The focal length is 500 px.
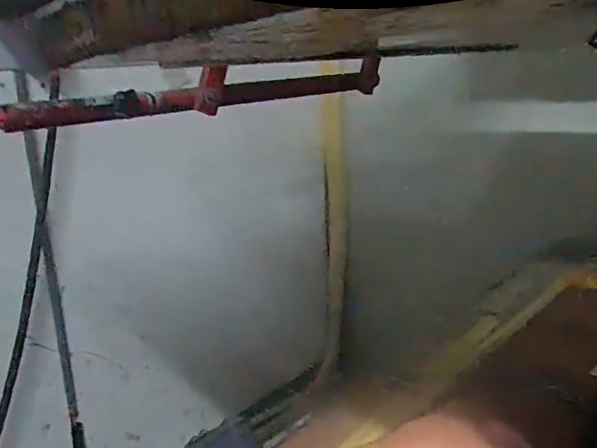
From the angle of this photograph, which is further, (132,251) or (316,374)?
(316,374)

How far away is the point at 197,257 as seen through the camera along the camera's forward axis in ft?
4.872

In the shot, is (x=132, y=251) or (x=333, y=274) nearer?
(x=132, y=251)

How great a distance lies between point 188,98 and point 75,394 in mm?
998

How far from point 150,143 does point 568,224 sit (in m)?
1.169

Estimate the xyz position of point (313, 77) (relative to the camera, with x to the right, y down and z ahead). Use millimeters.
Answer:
(20, -208, 708)

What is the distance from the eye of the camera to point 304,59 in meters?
0.689

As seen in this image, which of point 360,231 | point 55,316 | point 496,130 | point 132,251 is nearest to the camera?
point 55,316

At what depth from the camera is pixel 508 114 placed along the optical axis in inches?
56.75

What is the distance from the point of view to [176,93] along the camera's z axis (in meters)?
0.552

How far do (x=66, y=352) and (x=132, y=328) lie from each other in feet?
0.635

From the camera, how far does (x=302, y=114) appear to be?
63.29 inches

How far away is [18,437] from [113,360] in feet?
0.900

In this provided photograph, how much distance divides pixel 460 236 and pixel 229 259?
2.547 ft

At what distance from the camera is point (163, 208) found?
1.354 meters

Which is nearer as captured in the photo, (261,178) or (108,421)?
(108,421)

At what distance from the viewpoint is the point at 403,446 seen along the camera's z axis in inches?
12.42

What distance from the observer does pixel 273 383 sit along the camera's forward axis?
5.964ft

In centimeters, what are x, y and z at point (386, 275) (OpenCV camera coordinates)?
(32.5, 19.2, 186.6)

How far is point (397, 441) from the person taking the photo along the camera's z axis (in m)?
0.318

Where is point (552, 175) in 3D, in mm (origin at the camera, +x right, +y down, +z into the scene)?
(707, -136, 1423)

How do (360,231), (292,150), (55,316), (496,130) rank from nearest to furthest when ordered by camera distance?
(55,316), (496,130), (292,150), (360,231)

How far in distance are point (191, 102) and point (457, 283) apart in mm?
1423
